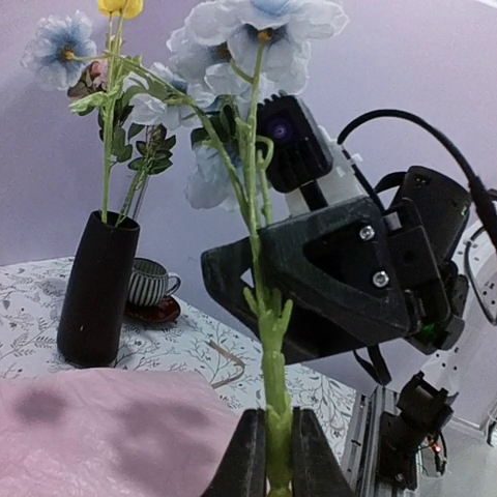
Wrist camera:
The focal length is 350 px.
Input: Would pushing the blue flower spray to the right, as seen from the camera, move it toward the black vase?
1. no 2. yes
Output: 1
Input: If the camera's far clipping plane were pulled steadily inward, which of the blue flower spray or the black vase would get clipped first?
1. the black vase 2. the blue flower spray
Output: 1
Input: If the camera rolled a full turn around its lens axis, which side of the image would the black vase be on, right or left?
1. right 2. left
Output: 2
Input: To focus on the blue flower spray instead of the black vase, should a photographer set the lens nearer or farther?
1. farther 2. nearer
Output: 2
Input: If pixels are streamed from the bottom row upward, does the blue flower spray arrive after the black vase?
1. no 2. yes
Output: 2
